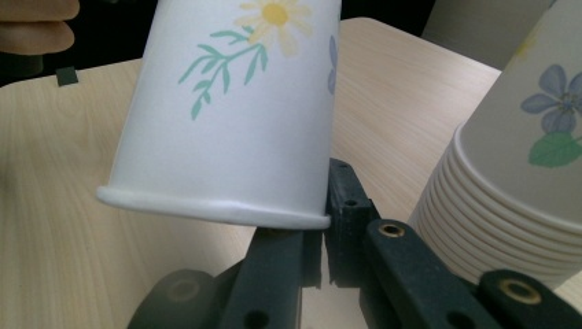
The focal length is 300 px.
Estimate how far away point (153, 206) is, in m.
0.063
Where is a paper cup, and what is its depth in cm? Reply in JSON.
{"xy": [223, 155], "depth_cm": 6.6}
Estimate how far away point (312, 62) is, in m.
0.076
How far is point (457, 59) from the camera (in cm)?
45.8
